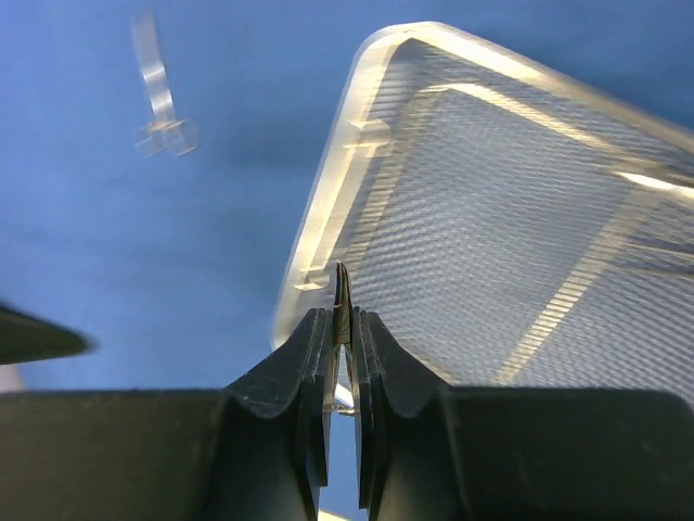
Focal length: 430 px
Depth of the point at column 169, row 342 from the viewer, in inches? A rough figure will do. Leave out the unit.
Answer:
20
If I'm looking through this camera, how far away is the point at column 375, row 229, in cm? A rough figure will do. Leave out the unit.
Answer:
34
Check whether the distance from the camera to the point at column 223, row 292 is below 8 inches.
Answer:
no
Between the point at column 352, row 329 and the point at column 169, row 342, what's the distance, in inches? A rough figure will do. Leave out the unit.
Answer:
18
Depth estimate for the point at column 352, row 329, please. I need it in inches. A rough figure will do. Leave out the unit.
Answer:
5
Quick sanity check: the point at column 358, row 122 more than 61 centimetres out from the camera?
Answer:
no
